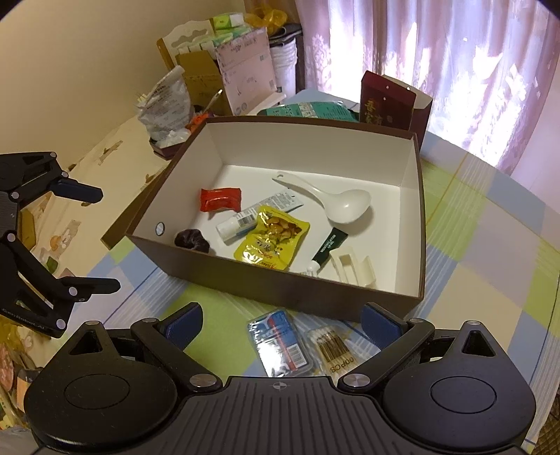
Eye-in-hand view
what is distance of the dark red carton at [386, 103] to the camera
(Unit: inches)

Approximately 13.5 in

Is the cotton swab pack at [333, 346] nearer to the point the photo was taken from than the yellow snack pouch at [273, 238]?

Yes

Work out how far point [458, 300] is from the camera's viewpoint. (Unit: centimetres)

Approximately 30.1 cm

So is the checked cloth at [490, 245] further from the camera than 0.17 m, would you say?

Yes

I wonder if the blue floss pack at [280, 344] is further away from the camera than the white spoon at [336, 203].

No

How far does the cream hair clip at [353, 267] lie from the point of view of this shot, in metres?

Approximately 0.328 m

